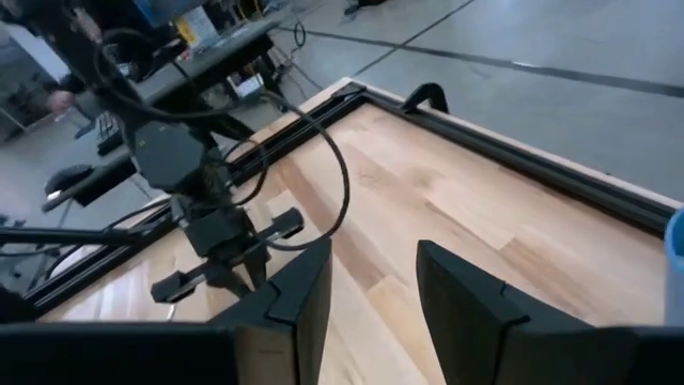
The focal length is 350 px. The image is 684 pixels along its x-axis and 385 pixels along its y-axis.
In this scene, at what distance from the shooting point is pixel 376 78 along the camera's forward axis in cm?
289.8

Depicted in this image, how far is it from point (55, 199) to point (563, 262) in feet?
3.411

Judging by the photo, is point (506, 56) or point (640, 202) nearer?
point (640, 202)

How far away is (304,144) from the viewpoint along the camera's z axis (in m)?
0.678

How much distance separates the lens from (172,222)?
63.4 cm

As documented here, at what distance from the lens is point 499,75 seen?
2.219m

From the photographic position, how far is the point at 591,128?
159.1cm

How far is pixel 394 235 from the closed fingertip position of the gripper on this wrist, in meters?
0.312

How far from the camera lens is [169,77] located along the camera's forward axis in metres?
0.970

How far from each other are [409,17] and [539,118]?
2431 millimetres

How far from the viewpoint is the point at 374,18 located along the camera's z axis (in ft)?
13.628

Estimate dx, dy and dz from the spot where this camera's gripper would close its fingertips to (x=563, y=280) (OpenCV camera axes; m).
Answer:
(0.181, 0.057, 0.189)

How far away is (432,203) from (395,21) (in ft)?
12.626

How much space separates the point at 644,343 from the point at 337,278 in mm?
378

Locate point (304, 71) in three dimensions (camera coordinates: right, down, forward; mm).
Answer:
(-416, -1342, 3797)

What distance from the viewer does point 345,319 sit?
358 mm

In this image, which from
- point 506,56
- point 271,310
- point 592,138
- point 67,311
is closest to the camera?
point 271,310

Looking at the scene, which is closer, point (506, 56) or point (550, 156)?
point (550, 156)

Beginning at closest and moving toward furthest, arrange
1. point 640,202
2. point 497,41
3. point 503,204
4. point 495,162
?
point 640,202 < point 503,204 < point 495,162 < point 497,41

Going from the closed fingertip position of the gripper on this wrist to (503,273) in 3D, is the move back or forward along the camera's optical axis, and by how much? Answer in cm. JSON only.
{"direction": "forward", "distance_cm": 21.6}

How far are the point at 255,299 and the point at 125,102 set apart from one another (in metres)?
0.412

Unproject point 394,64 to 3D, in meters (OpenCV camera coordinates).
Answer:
(0.451, -1.101, 2.959)

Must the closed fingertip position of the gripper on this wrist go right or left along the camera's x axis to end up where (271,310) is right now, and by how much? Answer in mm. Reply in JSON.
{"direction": "left", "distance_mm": 23}

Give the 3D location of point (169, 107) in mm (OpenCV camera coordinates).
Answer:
(-457, -229, 915)

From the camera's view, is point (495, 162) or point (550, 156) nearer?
point (550, 156)

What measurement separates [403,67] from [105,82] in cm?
274.3

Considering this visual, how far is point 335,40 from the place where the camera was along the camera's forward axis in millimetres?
4166
